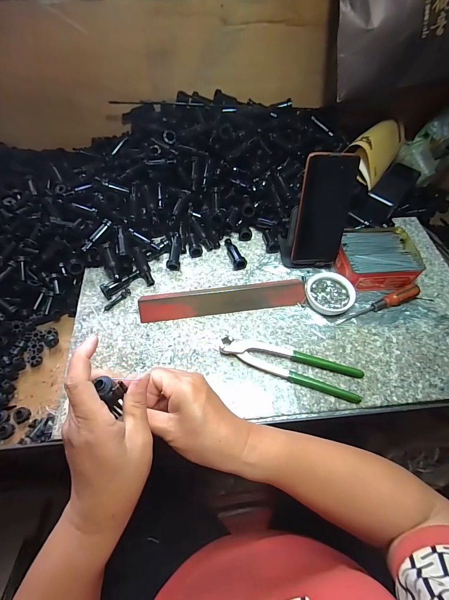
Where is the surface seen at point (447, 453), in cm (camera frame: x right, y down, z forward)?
(59.3, 40.7, 78.4)

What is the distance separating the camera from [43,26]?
522 millimetres

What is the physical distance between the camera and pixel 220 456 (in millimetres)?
260

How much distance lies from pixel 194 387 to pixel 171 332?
7.23 inches

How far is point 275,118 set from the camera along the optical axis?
59.3cm

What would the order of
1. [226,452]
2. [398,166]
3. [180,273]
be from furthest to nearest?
[398,166] → [180,273] → [226,452]

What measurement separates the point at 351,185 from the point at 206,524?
0.61 metres

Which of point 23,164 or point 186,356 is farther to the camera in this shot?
point 23,164

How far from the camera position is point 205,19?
51.0 cm

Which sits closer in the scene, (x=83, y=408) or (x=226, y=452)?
(x=83, y=408)

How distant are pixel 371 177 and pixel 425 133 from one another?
0.24 meters

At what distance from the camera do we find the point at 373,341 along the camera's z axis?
449 mm

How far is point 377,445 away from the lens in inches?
35.51

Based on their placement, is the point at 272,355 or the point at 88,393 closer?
the point at 88,393

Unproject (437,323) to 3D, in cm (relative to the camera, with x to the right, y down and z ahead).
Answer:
(33.9, 3.7, 46.9)

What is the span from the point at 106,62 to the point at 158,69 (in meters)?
0.10

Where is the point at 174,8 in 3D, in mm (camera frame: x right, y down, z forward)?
(-85, -495, 503)

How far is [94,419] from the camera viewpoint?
21.7 cm

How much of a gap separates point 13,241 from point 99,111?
344 mm

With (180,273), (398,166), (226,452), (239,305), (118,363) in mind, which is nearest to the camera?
(226,452)

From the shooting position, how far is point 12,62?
0.56m

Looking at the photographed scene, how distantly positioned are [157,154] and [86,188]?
142 mm

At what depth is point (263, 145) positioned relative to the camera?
591 mm
